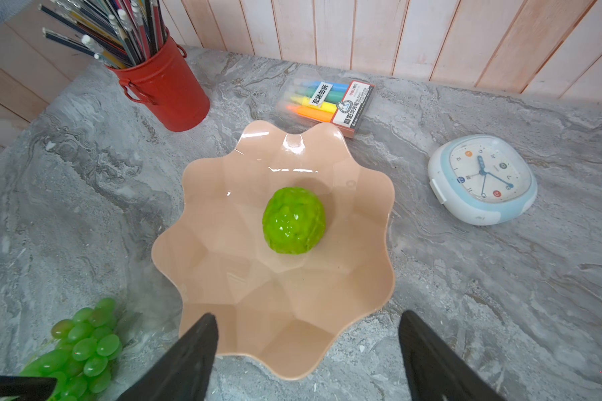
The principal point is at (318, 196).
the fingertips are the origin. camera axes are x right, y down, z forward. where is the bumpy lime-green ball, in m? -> (-0.009, -0.034, 0.128)
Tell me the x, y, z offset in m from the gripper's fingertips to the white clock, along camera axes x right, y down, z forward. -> (0.197, -0.071, 0.157)
